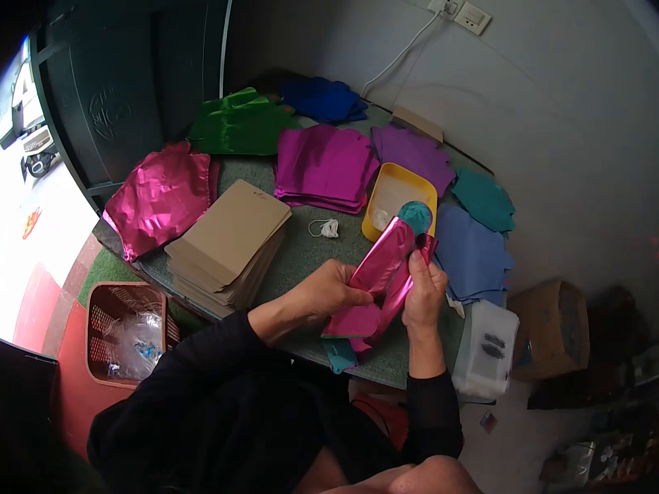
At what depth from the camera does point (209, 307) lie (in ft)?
1.106

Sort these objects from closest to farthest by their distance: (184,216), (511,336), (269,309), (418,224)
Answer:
(269,309) → (418,224) → (184,216) → (511,336)

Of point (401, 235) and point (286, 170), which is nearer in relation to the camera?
point (401, 235)

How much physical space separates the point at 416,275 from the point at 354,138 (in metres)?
0.399

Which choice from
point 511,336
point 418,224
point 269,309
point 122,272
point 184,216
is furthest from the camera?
point 122,272

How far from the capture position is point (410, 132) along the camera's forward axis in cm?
69.3

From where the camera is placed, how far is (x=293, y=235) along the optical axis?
17.55 inches

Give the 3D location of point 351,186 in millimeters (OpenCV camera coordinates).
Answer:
(45, -125, 511)

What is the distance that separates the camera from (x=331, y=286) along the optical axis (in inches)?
12.15

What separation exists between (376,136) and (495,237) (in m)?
0.415

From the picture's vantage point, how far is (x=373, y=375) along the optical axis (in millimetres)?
366

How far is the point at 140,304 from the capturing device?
829mm

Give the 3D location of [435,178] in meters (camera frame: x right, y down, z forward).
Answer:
(0.274, -0.181, 0.607)

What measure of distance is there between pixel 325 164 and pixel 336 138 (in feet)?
0.305

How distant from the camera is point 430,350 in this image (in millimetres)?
315

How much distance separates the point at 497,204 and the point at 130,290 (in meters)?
1.304

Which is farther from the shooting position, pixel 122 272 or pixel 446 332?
pixel 122 272

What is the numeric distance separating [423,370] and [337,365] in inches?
5.22

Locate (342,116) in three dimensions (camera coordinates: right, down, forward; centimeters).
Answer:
(2.9, -36.4, 63.9)

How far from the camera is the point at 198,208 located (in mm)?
398

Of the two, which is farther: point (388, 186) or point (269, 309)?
point (388, 186)

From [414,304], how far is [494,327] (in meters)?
0.289

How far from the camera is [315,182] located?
19.36 inches
